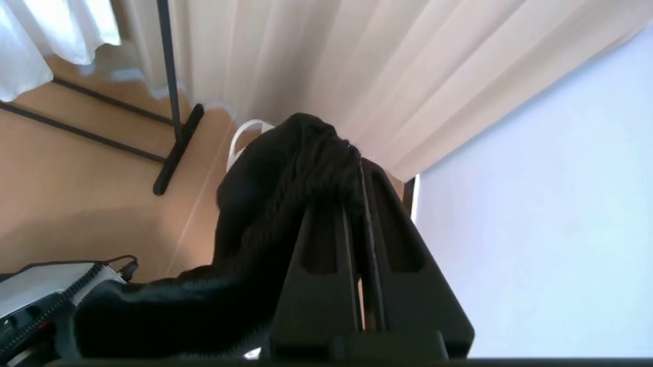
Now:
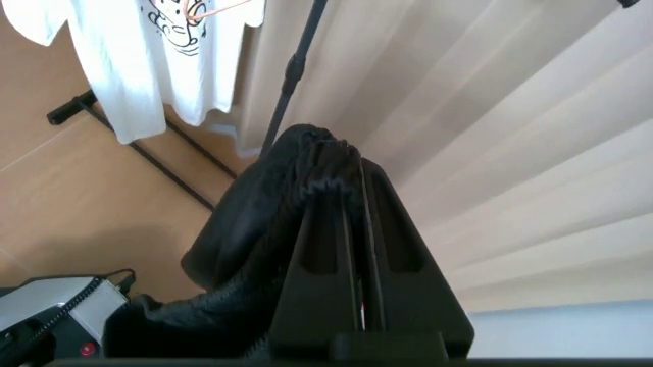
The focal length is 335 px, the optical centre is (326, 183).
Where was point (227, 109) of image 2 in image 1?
[116, 41]
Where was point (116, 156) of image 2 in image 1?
[16, 135]
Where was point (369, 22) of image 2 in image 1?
out of view
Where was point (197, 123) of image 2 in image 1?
[87, 62]
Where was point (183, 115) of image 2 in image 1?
[64, 53]
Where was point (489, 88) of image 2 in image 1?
out of view
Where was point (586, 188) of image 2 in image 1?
out of view
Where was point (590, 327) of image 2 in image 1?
[516, 134]
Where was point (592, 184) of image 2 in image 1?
out of view
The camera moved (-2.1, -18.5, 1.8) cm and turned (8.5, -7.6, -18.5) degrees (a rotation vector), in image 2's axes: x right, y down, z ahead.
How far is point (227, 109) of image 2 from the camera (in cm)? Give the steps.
In image 1: (116, 41)
Lens distortion: small
Corrected for the turn = (116, 41) rotated by (-8.5, 7.6, 18.5) degrees = (223, 57)
Disparity in y = 57 - 109 = -52 px
Pixels from centre = 57 - 183 = -126 px
Depth = (focal length * move down - pixels from centre * move ahead) / disparity = (335 * (-18.5) - (-126) * 1.8) / (-52) = (-6197.5 - (-226.8)) / (-52) = -5970.7 / (-52) = 114.8 cm
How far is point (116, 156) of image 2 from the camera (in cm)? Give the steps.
In image 1: (16, 135)
Lens distortion: too large to triangulate
Depth ~ 124.1 cm
